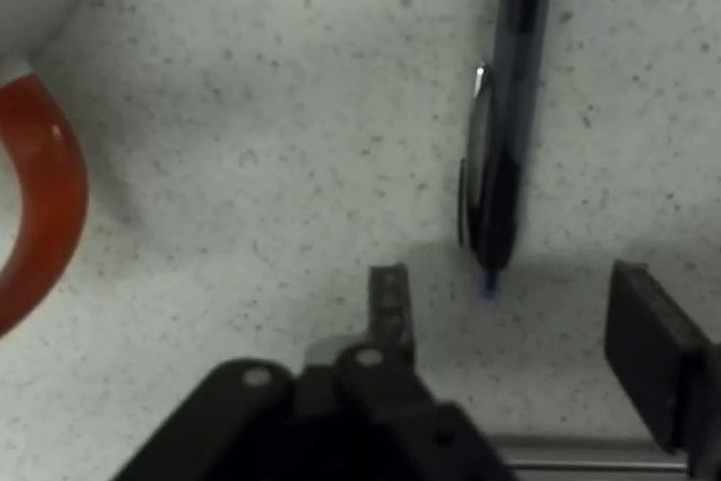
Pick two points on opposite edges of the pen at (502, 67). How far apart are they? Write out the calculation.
Real size ~ 1.3 cm
Edges: (481, 65), (539, 73)
Apparent size = sqrt((539 - 481)**2 + (73 - 65)**2) = 59 px
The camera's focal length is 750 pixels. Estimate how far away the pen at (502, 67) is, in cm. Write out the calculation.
Distance from the camera = focal length * real size / apparent size = 750 * 1.3 / 59 = 16.5 cm
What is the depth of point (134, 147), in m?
0.180
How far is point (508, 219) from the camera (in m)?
0.180
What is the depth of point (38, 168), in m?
0.156
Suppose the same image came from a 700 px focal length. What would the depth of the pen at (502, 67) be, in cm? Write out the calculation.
Distance from the camera = focal length * real size / apparent size = 700 * 1.3 / 59 = 15.4 cm
